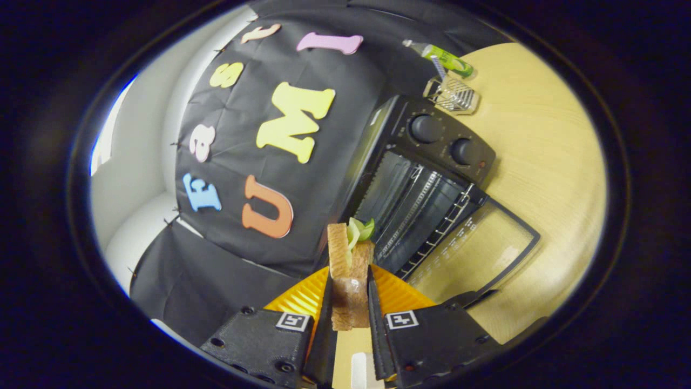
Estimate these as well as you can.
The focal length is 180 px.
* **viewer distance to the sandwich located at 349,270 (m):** 0.121
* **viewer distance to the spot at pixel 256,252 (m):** 0.848
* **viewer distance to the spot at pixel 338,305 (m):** 0.106
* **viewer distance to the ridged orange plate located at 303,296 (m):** 0.092
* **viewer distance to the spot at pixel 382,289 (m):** 0.101
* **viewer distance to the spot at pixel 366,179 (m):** 0.171
